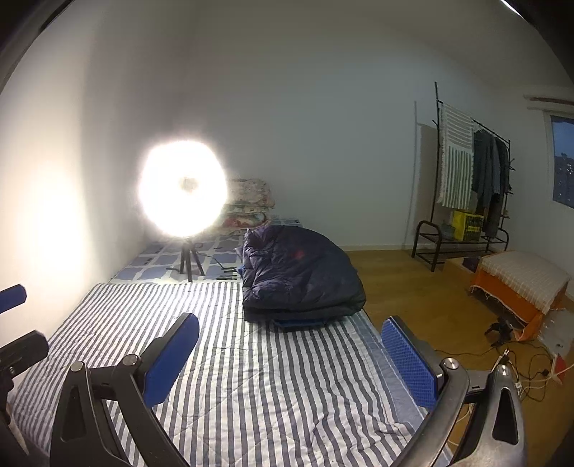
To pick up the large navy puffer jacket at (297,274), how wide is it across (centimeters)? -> Looks like 28.1cm.
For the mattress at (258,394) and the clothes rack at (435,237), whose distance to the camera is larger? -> The clothes rack, it's more distant.
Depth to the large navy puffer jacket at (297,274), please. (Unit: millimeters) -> Roughly 521mm from the viewpoint.
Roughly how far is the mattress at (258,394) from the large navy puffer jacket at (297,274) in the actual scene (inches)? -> Best guess: 11.2in.
